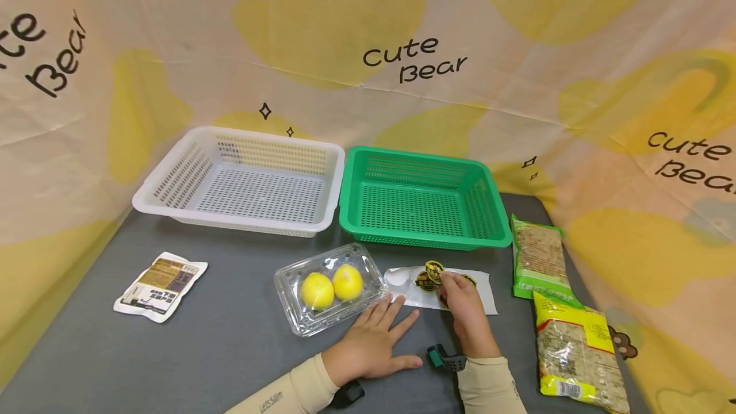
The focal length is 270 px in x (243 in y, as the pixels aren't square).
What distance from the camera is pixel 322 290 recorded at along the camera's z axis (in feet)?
1.57

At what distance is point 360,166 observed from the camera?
26.27 inches

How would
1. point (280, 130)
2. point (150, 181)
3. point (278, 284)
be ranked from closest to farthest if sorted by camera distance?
1. point (278, 284)
2. point (150, 181)
3. point (280, 130)

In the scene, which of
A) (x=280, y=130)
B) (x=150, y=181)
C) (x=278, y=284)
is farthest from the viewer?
(x=280, y=130)

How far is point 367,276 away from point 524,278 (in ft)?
1.14

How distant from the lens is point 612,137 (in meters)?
0.58

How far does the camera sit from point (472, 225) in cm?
65.6

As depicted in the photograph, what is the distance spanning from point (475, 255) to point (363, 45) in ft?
1.80

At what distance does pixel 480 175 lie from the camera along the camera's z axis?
686mm

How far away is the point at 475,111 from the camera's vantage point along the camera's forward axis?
594 mm

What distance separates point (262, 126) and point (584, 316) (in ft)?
2.63

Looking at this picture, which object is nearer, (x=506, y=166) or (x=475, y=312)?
(x=475, y=312)

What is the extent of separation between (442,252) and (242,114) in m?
0.56

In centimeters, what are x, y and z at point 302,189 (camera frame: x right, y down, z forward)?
(-17.3, -4.7, 67.6)

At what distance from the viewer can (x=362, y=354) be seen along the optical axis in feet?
1.32

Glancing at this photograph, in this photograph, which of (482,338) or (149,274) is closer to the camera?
(482,338)

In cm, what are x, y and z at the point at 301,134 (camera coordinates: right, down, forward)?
(-16.6, -18.9, 64.0)

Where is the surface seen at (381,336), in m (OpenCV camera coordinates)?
(0.017, 0.243, 0.457)

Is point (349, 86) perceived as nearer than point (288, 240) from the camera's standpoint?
Yes

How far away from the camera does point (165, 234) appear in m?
0.55

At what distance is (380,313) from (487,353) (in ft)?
0.60

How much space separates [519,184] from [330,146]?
1.733 ft

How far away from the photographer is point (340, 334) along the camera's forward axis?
484 millimetres
